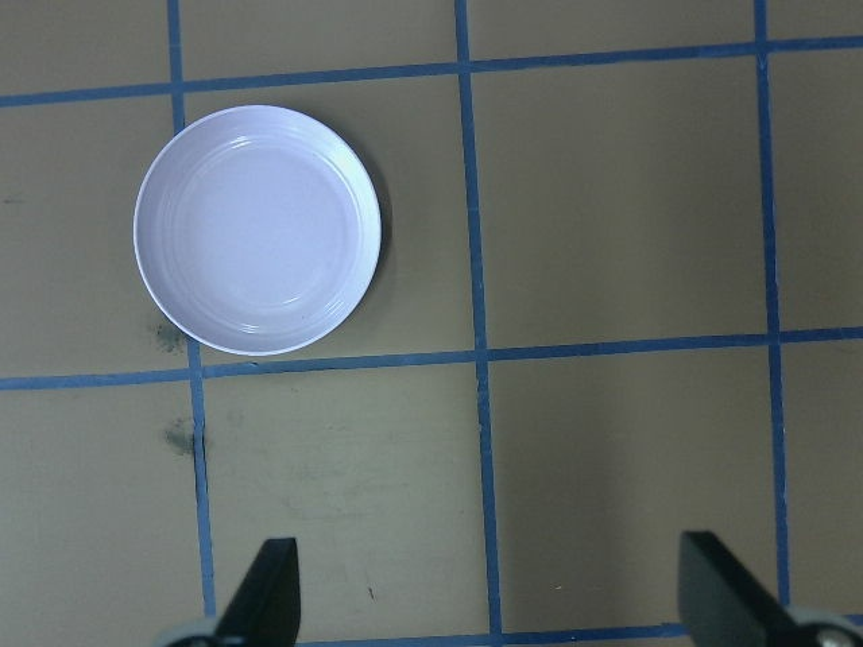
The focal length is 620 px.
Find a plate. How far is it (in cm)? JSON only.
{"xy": [259, 214], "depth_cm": 51.9}
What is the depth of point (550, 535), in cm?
51.9
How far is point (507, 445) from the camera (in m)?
0.519
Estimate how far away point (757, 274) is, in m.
0.511
